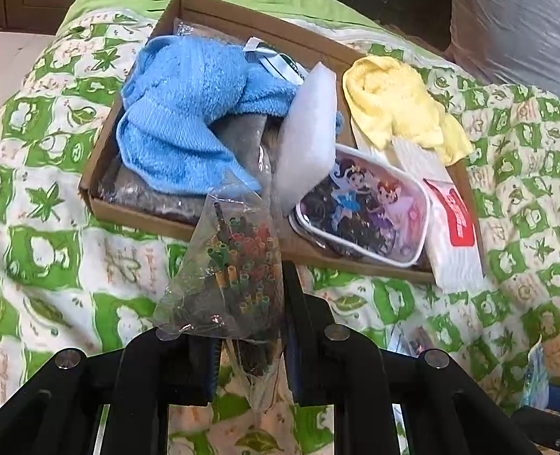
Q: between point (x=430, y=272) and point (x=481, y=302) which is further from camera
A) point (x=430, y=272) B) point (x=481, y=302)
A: B)
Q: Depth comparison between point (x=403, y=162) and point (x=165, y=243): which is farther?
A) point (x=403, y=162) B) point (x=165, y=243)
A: A)
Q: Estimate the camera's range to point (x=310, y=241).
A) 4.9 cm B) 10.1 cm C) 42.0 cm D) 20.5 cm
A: D)
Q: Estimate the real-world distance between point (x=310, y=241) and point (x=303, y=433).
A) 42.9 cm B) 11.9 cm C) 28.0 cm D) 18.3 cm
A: B)
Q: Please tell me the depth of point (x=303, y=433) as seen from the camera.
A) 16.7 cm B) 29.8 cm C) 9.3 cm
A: A)
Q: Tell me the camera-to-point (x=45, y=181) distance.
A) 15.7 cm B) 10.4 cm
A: A)
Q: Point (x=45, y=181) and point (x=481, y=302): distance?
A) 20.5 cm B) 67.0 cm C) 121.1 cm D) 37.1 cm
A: D)
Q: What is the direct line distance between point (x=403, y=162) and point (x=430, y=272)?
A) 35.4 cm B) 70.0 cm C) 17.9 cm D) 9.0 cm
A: D)
